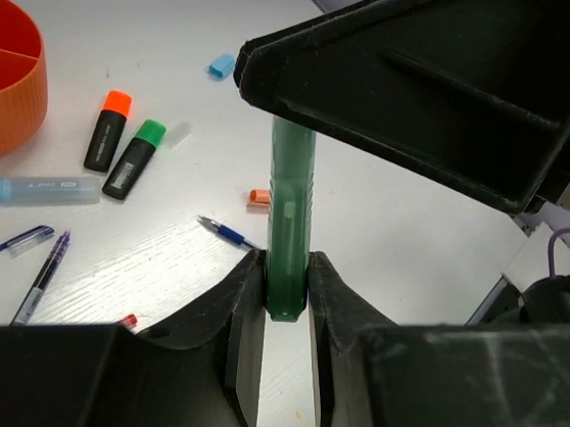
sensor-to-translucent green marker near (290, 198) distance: 5 inches
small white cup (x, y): no small white cup visible
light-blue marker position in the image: (39, 189)
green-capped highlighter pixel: (138, 157)
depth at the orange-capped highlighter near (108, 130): 17 inches
